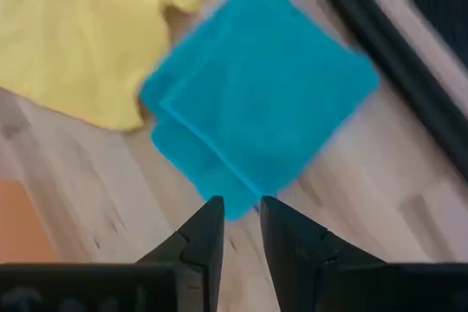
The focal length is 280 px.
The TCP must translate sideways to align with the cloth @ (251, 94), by 0.8in right.
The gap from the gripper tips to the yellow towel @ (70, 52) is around 11.1in.
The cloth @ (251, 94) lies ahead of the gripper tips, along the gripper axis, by 5.6in.
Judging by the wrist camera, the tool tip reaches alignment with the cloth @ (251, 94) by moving up.
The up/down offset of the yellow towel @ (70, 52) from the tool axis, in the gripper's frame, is 2.2in up.
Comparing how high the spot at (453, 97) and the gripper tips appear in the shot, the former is higher.
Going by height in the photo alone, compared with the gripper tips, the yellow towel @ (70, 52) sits higher.
